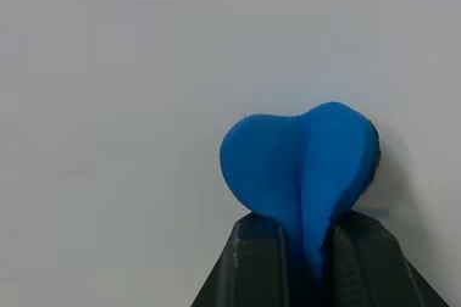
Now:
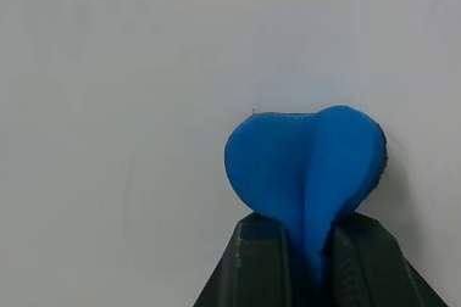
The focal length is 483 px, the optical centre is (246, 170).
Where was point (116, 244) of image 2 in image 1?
[190, 213]
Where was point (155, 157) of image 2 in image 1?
[230, 113]
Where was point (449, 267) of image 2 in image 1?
out of view
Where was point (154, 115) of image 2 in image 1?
[227, 65]
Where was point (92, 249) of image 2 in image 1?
[164, 221]
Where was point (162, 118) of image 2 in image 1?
[237, 68]
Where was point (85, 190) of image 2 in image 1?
[155, 155]
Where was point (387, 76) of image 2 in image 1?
out of view
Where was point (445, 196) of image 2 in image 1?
out of view
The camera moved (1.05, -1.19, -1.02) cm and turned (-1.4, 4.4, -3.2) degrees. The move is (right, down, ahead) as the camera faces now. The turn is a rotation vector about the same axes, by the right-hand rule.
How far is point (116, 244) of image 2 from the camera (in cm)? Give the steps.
Same point in image 1: (190, 213)
Lens distortion: small
Without the rotation = (190, 213) rotated by (1.4, -4.4, 3.2) degrees = (150, 197)
Shift in y = 197 - 244 = -47 px
Pixels from centre = 197 - 170 = 27 px
Depth = (focal length * move down - pixels from centre * move ahead) / shift = (483 * (-1.19) - 27 * (-1.02)) / (-47) = (-574.77 - (-27.54)) / (-47) = -547.23 / (-47) = 11.6 cm
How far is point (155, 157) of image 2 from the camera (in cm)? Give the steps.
Same point in image 1: (230, 113)
Lens distortion: small
Without the rotation = (230, 113) rotated by (1.4, -4.4, 3.2) degrees = (196, 99)
Shift in y = 99 - 157 = -58 px
Pixels from centre = 99 - 170 = -71 px
Depth = (focal length * move down - pixels from centre * move ahead) / shift = (483 * (-1.19) - (-71) * (-1.02)) / (-58) = (-574.77 - 72.42) / (-58) = -647.19 / (-58) = 11.2 cm
